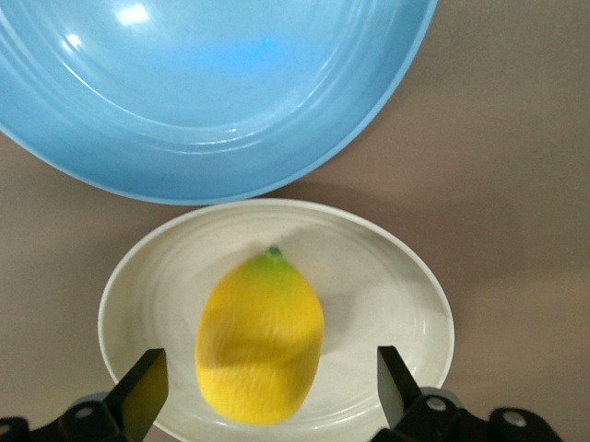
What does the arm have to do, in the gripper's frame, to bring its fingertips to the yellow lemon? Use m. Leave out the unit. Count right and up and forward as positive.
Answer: (-0.006, 0.006, -0.002)
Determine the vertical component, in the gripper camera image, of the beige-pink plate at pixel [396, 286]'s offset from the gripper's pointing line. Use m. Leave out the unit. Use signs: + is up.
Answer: 0.022
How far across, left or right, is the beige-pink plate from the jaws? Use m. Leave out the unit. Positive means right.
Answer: 0.064
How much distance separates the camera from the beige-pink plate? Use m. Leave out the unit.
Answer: 0.189
